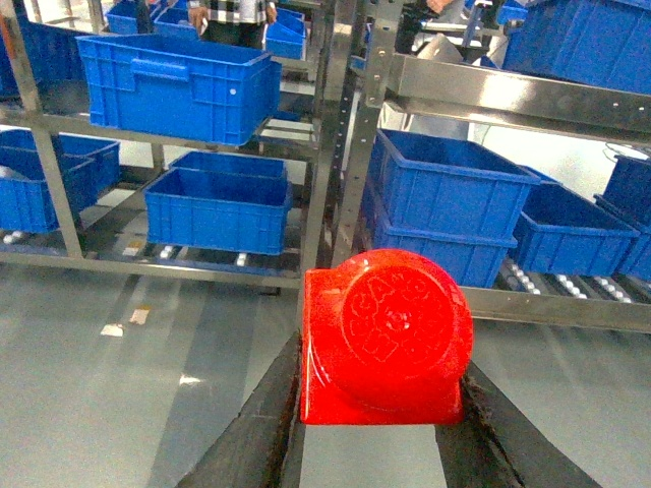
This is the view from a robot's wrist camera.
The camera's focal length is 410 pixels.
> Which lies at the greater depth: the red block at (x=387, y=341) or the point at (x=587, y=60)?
the point at (x=587, y=60)
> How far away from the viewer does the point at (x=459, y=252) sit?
1074 mm
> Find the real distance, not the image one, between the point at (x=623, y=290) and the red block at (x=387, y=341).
1572 mm
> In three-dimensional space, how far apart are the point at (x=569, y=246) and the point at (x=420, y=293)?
1417 mm
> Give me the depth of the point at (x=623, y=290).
1318 mm
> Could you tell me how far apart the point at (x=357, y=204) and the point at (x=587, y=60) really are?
619 mm
